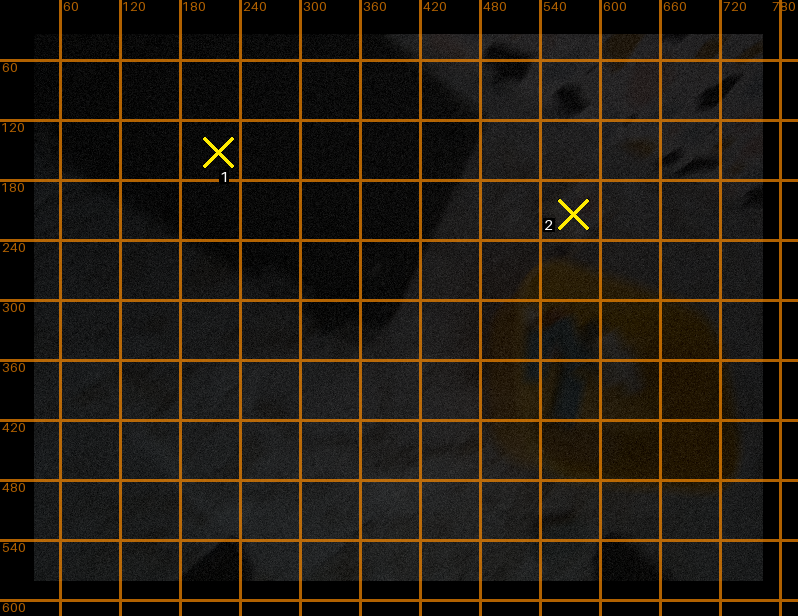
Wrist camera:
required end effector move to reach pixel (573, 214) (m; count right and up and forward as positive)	(+0.161, +0.033, +0.342)
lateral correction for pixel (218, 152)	left
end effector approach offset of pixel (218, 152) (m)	0.181
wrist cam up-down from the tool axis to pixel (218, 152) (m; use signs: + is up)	+0.088
